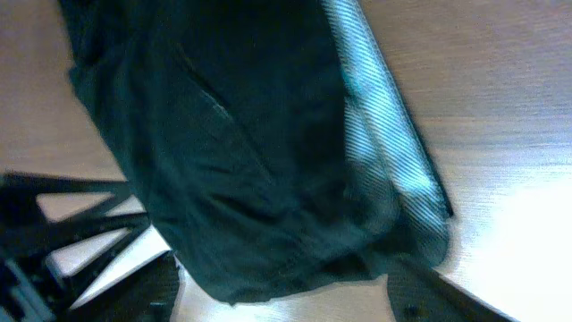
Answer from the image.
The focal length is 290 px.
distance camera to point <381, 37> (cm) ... 18.5
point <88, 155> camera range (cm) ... 36.0
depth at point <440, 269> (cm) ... 21.4
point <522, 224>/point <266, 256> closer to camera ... point <522, 224>
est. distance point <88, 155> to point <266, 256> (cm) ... 27.1
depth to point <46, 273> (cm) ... 17.0
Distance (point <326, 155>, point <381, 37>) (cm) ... 8.5
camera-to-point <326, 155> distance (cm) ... 21.1
